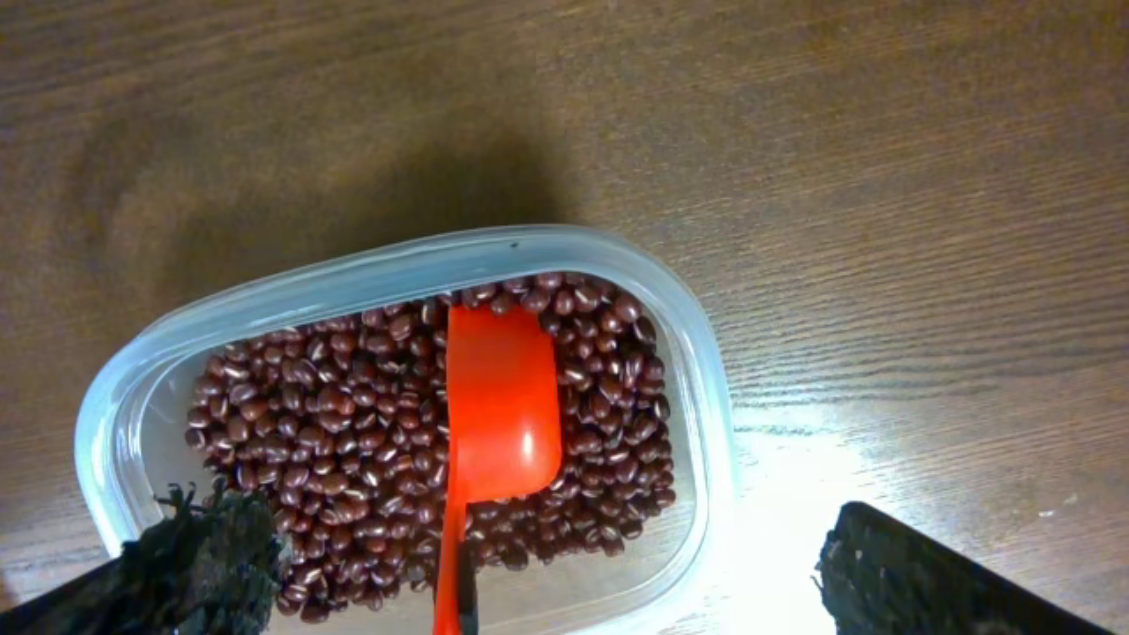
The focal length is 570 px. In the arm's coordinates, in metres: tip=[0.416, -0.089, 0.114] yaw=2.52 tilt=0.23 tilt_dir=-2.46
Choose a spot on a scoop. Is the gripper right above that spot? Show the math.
Scoop: pixel (503, 411)
Where the gripper would land: (546, 405)
Gap right in the image ≈ -0.011 m
Gap up in the image ≈ 0.000 m
Image right, in the arm's axes = (cos(yaw), sin(yaw)) = (cos(2.52), sin(2.52)) = (-0.813, 0.582)
Image up, in the arm's axes = (-sin(yaw), cos(yaw)) = (-0.582, -0.813)
Move = gap right × image right + gap up × image up = -0.011 × (-0.813, 0.582) + 0.000 × (-0.582, -0.813) = (0.009, -0.006) m
New position = tip + move = (0.416, -0.089) + (0.009, -0.006) = (0.425, -0.095) m
Length of the move = √(0.009² + (-0.006)²) = 0.011 m
Lined up (within 0.02 m)? 0.011 < 0.02, so yes
